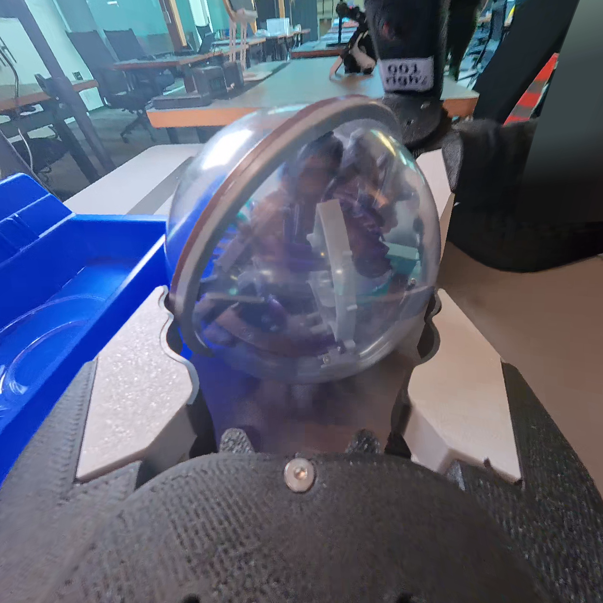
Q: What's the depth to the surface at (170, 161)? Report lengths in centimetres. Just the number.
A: 55.8
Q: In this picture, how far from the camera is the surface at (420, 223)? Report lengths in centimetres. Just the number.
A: 11.3
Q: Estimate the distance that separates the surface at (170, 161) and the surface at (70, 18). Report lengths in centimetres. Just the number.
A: 631.5
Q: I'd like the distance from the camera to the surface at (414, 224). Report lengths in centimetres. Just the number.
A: 11.3
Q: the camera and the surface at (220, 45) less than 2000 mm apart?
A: no
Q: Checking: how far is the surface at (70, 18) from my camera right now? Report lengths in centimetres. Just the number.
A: 396.9
